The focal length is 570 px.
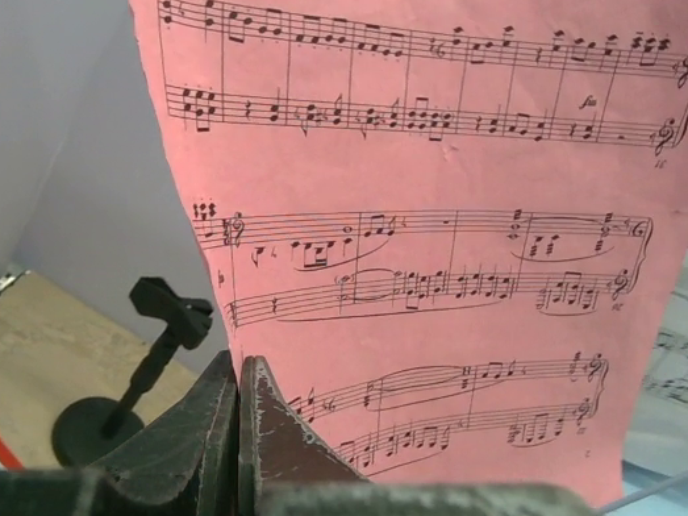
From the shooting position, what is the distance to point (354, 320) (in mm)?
169

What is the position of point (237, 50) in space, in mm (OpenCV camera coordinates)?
(-25, -48, 129)

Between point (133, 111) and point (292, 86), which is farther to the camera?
point (133, 111)

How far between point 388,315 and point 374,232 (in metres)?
0.028

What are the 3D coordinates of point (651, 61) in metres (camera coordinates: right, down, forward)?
(0.087, -0.056, 0.174)

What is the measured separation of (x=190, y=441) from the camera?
0.273 feet

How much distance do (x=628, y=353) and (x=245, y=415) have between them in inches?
6.81

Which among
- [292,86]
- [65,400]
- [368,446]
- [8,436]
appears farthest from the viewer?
[65,400]

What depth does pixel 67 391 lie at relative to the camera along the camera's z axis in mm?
621

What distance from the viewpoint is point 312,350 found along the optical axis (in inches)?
6.45

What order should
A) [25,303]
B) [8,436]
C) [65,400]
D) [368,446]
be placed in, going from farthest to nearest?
[25,303] > [65,400] > [8,436] > [368,446]

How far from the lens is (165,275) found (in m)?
0.720

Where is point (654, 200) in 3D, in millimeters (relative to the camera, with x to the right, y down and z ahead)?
(99, -18, 196)

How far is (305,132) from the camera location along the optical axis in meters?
0.142

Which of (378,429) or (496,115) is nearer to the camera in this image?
(496,115)

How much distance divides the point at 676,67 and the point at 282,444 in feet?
0.534

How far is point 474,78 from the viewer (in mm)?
157

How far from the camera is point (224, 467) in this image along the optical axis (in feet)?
0.270

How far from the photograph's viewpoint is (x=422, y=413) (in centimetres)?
19.4

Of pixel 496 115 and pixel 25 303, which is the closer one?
pixel 496 115

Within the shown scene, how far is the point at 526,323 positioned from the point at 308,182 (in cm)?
9.7

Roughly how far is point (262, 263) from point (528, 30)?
0.093 m

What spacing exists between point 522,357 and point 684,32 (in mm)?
108
